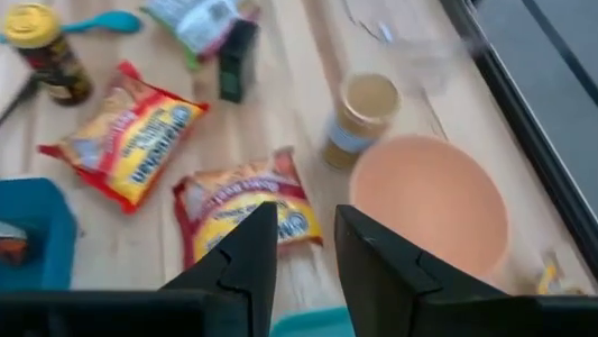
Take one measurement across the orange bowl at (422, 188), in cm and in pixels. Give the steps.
Actual span ≈ 14.7 cm
Opposite edges: (365, 153), (507, 239)
Span in the image = √((507 − 365)² + (239 − 153)²) = 166 px
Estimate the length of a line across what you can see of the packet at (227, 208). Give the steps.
Actual span ≈ 12.7 cm
Opposite edges: (177, 218), (305, 195)
Span in the image = √((305 − 177)² + (218 − 195)²) = 130 px
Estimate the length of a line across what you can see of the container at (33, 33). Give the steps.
Actual span ≈ 4.3 cm
Opposite edges: (32, 66), (65, 40)
Span in the image = √((65 − 32)² + (66 − 40)²) = 42 px
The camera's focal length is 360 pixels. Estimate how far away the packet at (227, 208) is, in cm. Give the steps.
Depth = focal length × actual span / span in the image = 360 × 12.7 / 130 = 35.2 cm
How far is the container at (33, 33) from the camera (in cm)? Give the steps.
Depth = focal length × actual span / span in the image = 360 × 4.3 / 42 = 36.9 cm
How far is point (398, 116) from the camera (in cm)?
46.8
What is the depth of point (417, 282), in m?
0.061
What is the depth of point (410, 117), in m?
0.468
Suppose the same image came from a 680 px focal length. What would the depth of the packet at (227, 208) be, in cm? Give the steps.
Depth = focal length × actual span / span in the image = 680 × 12.7 / 130 = 66.4 cm
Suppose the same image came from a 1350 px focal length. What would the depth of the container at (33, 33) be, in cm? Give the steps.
Depth = focal length × actual span / span in the image = 1350 × 4.3 / 42 = 138.2 cm
